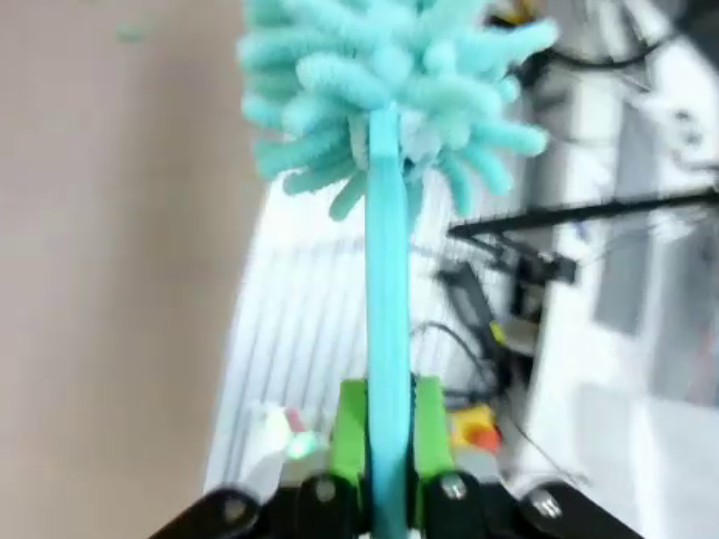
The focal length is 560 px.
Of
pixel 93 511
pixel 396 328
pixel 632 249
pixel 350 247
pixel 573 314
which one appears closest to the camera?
pixel 396 328

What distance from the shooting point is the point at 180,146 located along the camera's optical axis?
555 mm

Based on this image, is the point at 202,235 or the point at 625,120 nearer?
the point at 202,235

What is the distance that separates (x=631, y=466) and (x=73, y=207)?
2.397ft

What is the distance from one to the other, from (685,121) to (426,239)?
0.728 m

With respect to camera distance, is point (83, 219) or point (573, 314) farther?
point (573, 314)

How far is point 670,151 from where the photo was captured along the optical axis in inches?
41.82

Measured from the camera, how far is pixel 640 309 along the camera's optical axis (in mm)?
982

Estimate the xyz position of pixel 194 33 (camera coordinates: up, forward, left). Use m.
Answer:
(0.259, 0.561, 0.177)

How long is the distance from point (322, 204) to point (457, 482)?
703 mm

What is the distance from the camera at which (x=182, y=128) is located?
555mm

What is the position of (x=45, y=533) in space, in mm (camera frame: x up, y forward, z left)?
(-273, 470, 316)

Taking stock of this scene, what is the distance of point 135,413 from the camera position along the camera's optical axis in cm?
52.6

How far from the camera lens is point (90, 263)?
508 millimetres

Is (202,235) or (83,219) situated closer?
(83,219)

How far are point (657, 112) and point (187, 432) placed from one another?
41.49 inches

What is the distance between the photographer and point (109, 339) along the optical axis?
0.516 m

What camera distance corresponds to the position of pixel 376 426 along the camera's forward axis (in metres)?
0.122

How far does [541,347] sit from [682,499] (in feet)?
1.112

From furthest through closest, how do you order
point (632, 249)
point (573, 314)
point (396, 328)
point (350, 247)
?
point (632, 249) → point (573, 314) → point (350, 247) → point (396, 328)

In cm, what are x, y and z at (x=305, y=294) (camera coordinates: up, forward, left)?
(-3.4, 77.3, 7.4)

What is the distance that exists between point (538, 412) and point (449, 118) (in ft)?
2.613

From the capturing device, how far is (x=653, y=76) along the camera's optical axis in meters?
1.014
